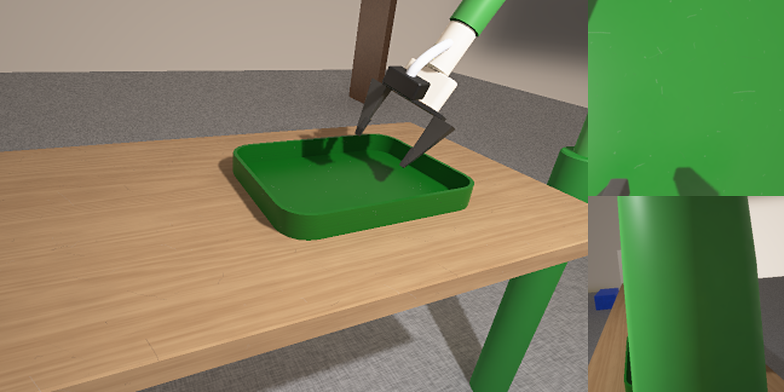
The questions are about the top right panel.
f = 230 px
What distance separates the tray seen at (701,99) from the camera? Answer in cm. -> 15.6 centimeters
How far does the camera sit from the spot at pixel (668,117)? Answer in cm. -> 15.1 centimeters
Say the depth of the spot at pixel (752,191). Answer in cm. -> 15.9 centimeters
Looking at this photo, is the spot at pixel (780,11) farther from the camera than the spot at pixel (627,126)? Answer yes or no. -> yes
